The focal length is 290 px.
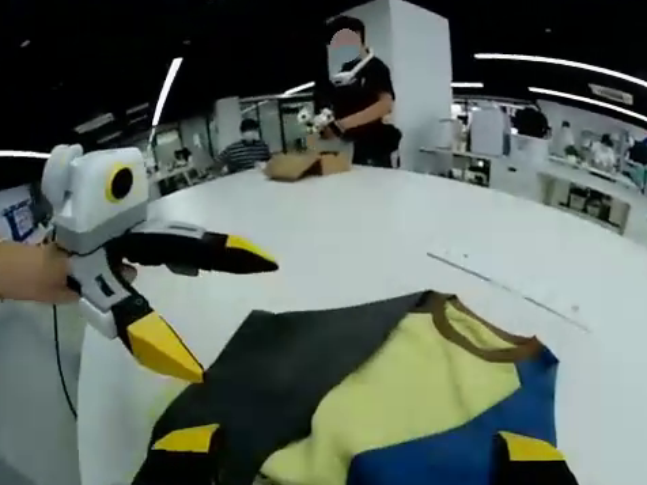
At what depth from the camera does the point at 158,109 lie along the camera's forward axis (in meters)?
4.707

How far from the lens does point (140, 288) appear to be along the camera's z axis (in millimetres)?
463

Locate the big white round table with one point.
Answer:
[639,303]

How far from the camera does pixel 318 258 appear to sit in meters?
0.477

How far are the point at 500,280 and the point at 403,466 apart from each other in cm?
32.8

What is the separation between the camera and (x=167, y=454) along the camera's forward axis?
66mm

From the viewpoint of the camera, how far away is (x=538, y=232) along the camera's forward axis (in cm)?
52.1

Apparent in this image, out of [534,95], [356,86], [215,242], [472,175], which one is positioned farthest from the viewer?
[534,95]

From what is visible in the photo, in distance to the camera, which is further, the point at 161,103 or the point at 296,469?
the point at 161,103

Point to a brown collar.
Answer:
(460, 336)

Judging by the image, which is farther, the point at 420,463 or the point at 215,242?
the point at 215,242

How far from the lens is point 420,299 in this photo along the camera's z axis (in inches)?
13.14

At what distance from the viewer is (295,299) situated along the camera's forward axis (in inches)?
14.67

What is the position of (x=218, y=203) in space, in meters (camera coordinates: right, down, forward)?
(-0.386, -0.156, 1.010)

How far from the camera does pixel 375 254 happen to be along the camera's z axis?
1.553 ft

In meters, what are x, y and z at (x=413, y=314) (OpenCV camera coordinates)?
(0.103, 0.081, 0.309)

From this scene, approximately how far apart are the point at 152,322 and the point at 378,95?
147.3cm

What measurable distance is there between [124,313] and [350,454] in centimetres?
15.1

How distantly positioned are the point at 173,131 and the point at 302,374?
6.297 m
